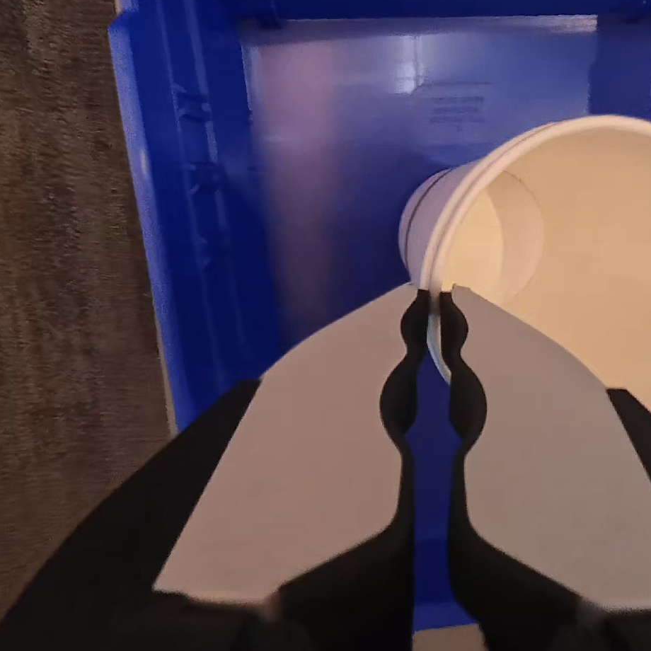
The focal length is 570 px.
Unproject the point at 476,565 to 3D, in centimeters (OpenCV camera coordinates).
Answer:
(1.9, 3.0, 6.8)

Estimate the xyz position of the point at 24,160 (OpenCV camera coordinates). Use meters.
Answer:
(-0.466, -0.266, 1.051)

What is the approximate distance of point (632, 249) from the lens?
15.4cm

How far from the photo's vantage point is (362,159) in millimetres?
260

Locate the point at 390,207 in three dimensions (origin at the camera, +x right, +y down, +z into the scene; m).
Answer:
(0.033, -0.055, 0.264)

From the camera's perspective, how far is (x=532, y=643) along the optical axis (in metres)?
0.067

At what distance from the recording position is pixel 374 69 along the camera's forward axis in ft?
0.818

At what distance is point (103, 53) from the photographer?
0.995 metres

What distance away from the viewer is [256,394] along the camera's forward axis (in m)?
0.095

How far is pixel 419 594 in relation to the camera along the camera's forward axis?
0.900 ft

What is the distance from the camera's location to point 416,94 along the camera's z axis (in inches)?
9.85

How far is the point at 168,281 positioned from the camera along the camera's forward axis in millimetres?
182
